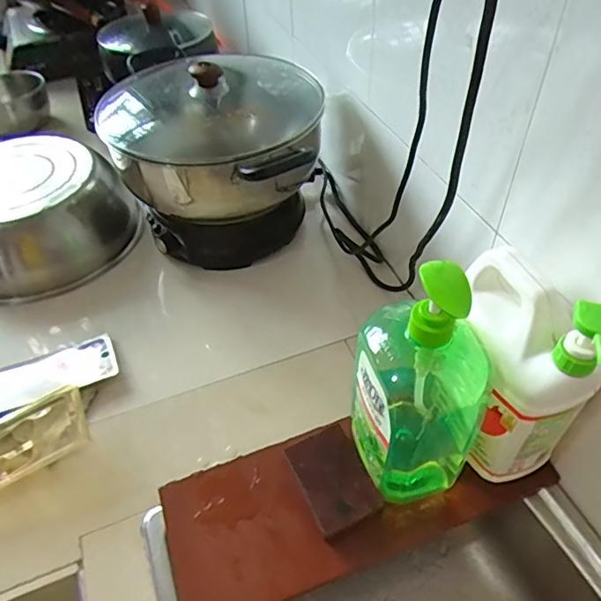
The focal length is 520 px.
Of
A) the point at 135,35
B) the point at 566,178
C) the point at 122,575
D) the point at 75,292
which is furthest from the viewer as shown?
the point at 135,35

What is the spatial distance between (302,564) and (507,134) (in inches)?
18.34

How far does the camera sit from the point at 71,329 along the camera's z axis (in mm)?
949

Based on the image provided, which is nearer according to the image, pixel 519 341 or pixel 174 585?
pixel 519 341

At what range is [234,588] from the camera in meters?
0.521

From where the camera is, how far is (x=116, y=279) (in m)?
0.899

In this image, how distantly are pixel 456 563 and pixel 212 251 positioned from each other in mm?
567

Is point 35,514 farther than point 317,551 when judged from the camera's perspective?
Yes

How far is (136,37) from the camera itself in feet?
3.603

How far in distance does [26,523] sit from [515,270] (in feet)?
1.925

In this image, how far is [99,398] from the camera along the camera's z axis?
69.8 cm

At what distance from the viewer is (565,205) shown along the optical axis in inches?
17.84

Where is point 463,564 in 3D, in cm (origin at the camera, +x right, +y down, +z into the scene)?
(21.4, 34.5, 68.3)

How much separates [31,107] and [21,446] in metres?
0.789

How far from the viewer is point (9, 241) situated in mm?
811

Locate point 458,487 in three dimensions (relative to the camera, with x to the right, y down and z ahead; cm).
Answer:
(17.0, 20.1, 56.0)

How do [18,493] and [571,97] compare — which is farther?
[18,493]

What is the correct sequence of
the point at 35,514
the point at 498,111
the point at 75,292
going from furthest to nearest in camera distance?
the point at 75,292, the point at 35,514, the point at 498,111

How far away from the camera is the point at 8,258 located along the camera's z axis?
84.1 centimetres

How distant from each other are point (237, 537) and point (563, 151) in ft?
1.593

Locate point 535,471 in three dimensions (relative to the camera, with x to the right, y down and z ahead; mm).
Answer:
(253, 184, 562)

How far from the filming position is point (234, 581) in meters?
0.525

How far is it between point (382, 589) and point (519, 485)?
239mm
